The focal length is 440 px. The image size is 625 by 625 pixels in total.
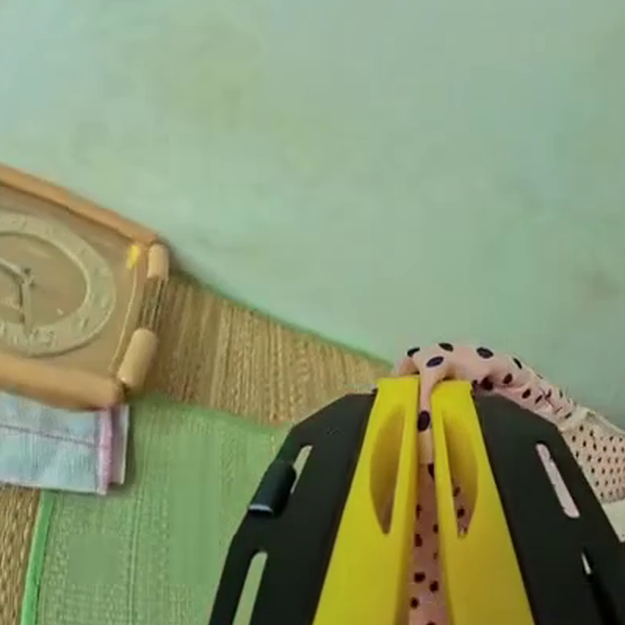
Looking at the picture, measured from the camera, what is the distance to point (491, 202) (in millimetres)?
1203

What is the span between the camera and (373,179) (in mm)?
1138

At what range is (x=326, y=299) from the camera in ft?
4.37

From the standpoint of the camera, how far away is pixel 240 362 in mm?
1109

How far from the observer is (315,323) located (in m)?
1.38

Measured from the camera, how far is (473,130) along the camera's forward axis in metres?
1.08

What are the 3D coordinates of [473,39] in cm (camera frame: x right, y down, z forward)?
(34.7, -68.6, 94.0)

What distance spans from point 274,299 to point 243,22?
2.414 feet

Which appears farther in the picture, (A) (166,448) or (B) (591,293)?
(B) (591,293)

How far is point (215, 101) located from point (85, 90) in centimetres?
30.6

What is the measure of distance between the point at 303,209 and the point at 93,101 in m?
0.59

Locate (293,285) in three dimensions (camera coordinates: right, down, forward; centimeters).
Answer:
(-5.5, -7.8, 128.9)

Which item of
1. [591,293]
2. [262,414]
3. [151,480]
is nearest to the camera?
[151,480]

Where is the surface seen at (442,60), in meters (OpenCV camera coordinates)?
(0.277, -0.626, 0.968)

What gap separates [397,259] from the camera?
4.202 feet

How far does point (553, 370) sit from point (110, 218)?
1.68 meters

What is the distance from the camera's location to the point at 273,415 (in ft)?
3.40

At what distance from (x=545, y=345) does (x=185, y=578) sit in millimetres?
1527

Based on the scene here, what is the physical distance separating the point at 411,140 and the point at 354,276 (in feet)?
1.37

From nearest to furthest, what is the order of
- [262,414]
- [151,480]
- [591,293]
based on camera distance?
[151,480], [262,414], [591,293]

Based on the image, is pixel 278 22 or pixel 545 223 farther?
pixel 545 223

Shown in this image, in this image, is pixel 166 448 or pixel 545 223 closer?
pixel 166 448

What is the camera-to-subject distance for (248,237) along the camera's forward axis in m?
1.19
